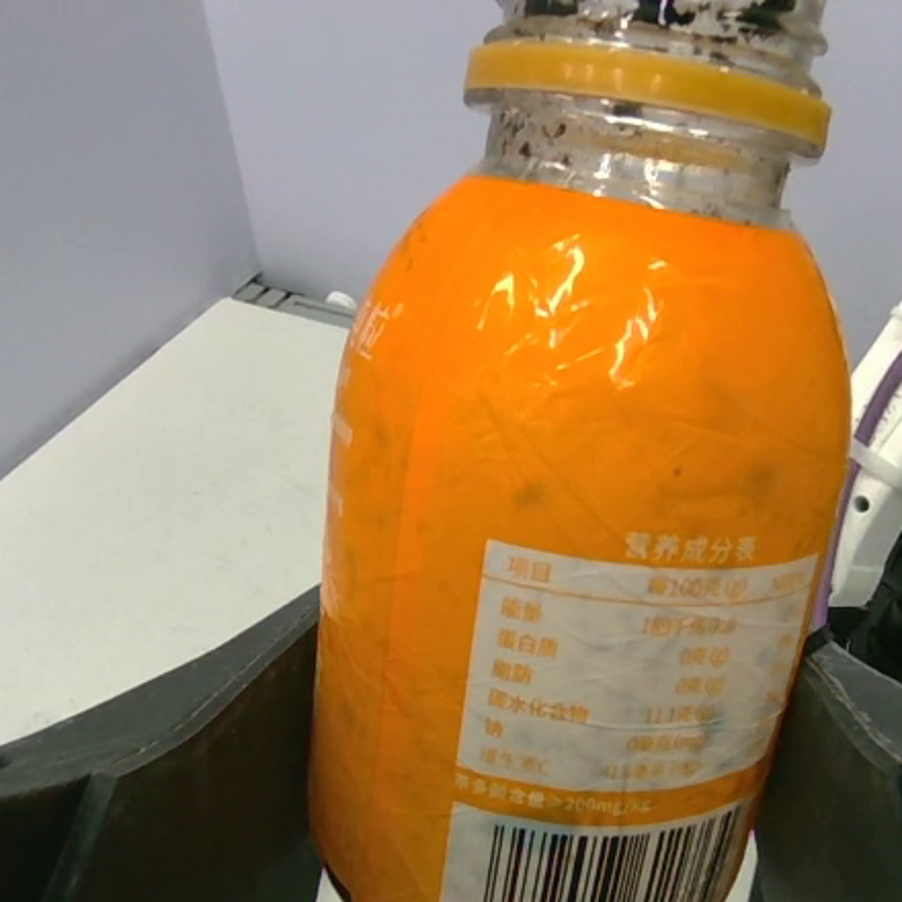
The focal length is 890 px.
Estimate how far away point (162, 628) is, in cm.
67.5
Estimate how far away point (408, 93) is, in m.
0.850
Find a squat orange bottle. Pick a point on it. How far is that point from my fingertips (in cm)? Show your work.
Where the fingertips would meet: at (546, 604), depth ≈ 14.9 cm
Squat orange bottle: at (591, 462), depth ≈ 8.3 cm
Ahead = object depth − fingertip depth = 8.3 − 14.9 = -6.6 cm
Right of the fingertips ≈ 0.6 cm
Down from the fingertips ≈ -2.1 cm
Distance = √(ahead² + right² + down²) = √((-6.6)² + 0.6² + (-2.1)²) = 7.0 cm
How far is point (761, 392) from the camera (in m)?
0.086
